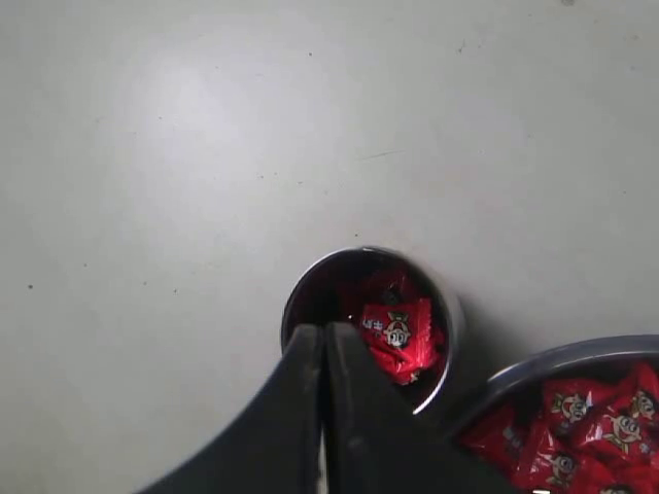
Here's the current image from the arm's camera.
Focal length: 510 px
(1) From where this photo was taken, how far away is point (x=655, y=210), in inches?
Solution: Looks like 9.4 in.
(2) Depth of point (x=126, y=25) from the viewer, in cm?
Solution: It's 34.4 cm away.
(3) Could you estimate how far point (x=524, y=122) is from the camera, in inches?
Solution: Somewhere near 10.3 in.
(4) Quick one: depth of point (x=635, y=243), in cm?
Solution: 23.9 cm from the camera.
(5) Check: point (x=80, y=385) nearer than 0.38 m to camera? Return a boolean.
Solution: true
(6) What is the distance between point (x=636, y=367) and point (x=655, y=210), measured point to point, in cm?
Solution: Close to 7.8 cm.
